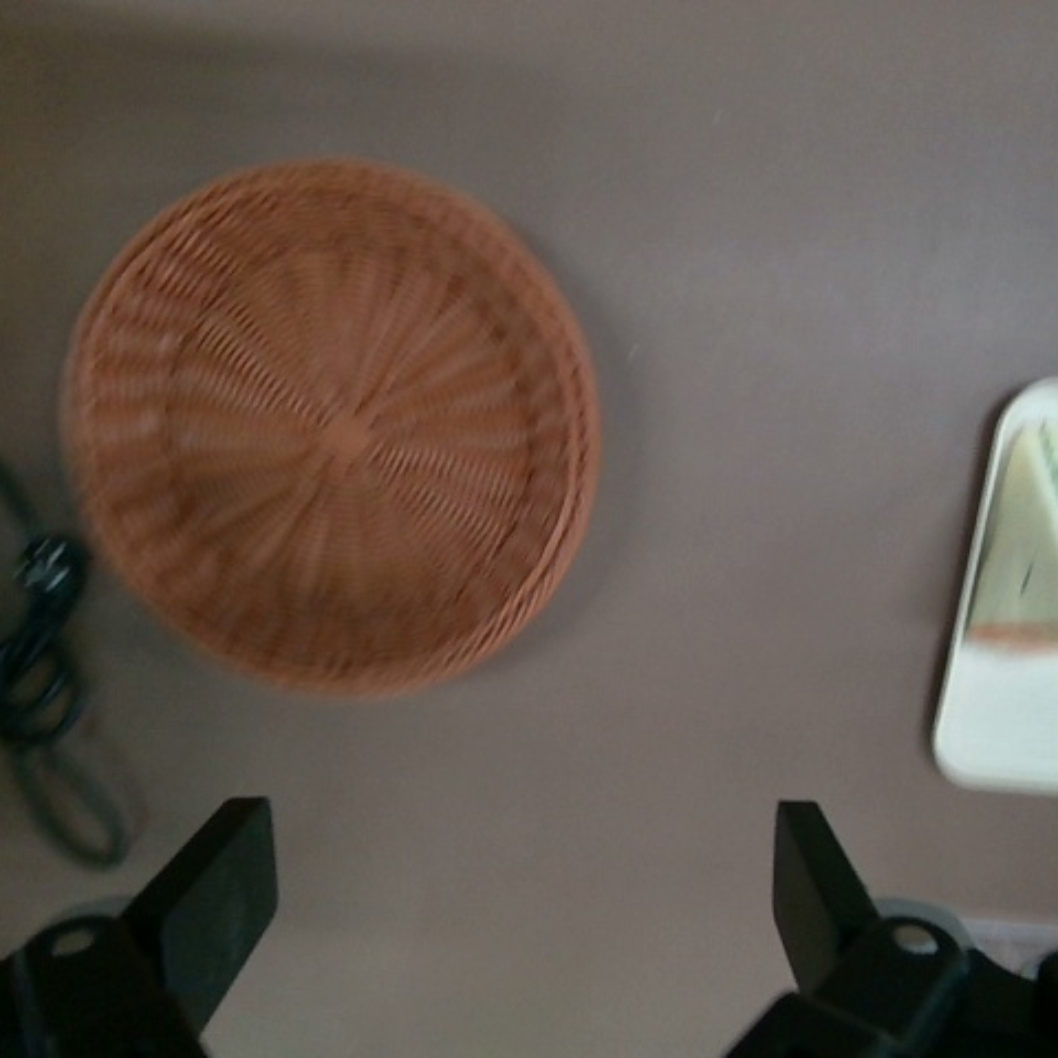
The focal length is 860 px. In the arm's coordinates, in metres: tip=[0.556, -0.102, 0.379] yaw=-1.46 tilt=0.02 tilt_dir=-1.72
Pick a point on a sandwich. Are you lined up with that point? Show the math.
Sandwich: pixel (1056, 547)
Spot straight below the gripper: (559, 534)
Offset right in the image: about 0.279 m
Offset up in the image: about -0.008 m
Image right, in the arm's axes = (cos(yaw), sin(yaw)) = (cos(-1.46), sin(-1.46)) = (0.111, -0.994)
Image up, in the arm's axes = (-sin(yaw), cos(yaw)) = (0.994, 0.111)
Move = offset right * image right + offset up * image up = 0.279 * (0.111, -0.994) + (-0.008) * (0.994, 0.111) = (0.023, -0.278) m
Target = tip + move = (0.556, -0.102) + (0.023, -0.278) = (0.579, -0.380) m
Length of the move = sqrt(0.023^2 + (-0.278)^2) = 0.279 m
Lined up (within 0.02 m)? 0.279 >= 0.02, so no
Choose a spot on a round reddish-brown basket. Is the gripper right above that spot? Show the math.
Round reddish-brown basket: pixel (331, 426)
Spot straight below the gripper: (559, 534)
Offset right in the image: about -0.135 m
Offset up in the image: about 0.061 m
Image right, in the arm's axes = (cos(yaw), sin(yaw)) = (cos(-1.46), sin(-1.46)) = (0.111, -0.994)
Image up, in the arm's axes = (-sin(yaw), cos(yaw)) = (0.994, 0.111)
Move = offset right * image right + offset up * image up = -0.135 * (0.111, -0.994) + 0.061 * (0.994, 0.111) = (0.046, 0.141) m
Target = tip + move = (0.556, -0.102) + (0.046, 0.141) = (0.602, 0.039) m
Length of the move = sqrt(0.046^2 + 0.141^2) = 0.148 m
Lined up (within 0.02 m)? 0.148 >= 0.02, so no
